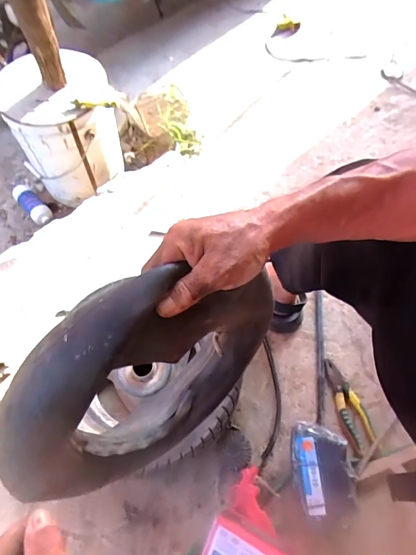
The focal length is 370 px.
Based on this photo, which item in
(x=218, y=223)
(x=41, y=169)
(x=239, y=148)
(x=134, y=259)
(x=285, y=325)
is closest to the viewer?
(x=218, y=223)

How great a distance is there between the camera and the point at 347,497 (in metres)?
0.653

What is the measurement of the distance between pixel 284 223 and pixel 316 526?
616mm

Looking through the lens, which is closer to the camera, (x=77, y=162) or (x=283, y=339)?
(x=283, y=339)

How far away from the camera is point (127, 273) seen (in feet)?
3.307

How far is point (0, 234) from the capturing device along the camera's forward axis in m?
1.303

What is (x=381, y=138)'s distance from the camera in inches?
44.57

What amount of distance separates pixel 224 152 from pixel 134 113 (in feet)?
1.200

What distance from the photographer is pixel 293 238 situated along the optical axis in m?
0.341

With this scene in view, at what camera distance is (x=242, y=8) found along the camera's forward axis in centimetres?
172.0

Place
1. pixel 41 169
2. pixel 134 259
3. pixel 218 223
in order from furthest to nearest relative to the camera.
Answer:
1. pixel 41 169
2. pixel 134 259
3. pixel 218 223

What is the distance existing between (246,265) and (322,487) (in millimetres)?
563

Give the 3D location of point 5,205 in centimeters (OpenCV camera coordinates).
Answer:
(-72.7, -26.1, 134.6)

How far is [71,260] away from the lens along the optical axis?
3.345ft

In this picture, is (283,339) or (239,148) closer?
(283,339)

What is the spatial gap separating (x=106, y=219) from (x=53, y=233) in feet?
0.508

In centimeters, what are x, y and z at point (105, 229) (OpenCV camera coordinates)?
(-29.1, -13.5, 105.7)

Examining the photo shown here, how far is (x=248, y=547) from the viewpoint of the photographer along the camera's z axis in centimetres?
60.9

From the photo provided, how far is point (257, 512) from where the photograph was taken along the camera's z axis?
688 millimetres

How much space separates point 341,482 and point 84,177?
103.1 cm

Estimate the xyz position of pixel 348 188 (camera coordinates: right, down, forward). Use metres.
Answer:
(0.129, -0.082, 0.340)

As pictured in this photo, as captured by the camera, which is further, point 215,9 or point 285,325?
point 215,9

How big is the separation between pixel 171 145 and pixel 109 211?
1.225 feet
